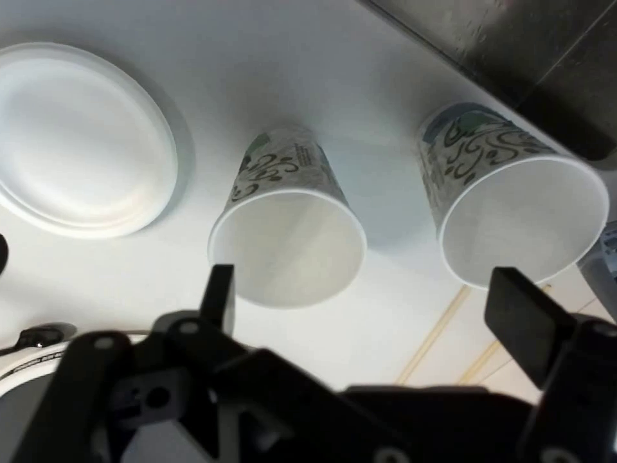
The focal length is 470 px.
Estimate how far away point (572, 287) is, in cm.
42.7
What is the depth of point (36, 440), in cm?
8.0
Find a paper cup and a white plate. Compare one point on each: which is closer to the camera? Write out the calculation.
Paper cup: at (518, 198), depth ≈ 25.8 cm
White plate: at (67, 142), depth ≈ 34.5 cm
Depths: 25.8 < 34.5
Closer: paper cup
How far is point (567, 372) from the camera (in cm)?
9.3
